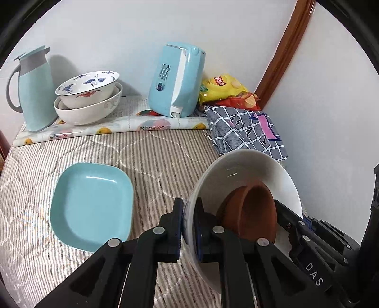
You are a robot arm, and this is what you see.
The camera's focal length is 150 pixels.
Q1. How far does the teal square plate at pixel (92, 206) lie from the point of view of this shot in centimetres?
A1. 19.5 cm

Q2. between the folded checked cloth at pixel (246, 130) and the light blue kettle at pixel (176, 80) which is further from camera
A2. The folded checked cloth

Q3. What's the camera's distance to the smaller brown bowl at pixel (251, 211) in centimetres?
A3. 12.5 cm

